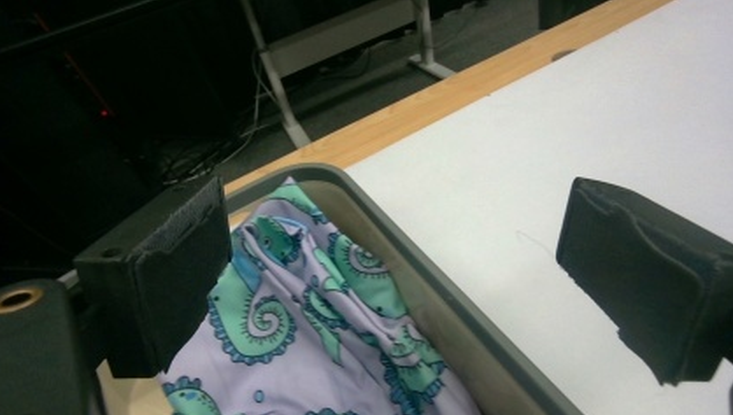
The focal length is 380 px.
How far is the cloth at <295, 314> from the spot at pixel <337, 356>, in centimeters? approx 3.5 centimeters
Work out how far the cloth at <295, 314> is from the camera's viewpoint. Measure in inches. Approximately 8.7 inches.
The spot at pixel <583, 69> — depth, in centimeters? The depth is 41.7 centimeters.
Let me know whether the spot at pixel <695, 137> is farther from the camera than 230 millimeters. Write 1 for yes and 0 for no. 1
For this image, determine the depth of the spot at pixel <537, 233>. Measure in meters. It's about 0.274 meters away.
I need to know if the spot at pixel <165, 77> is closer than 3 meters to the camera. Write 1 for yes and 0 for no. 1
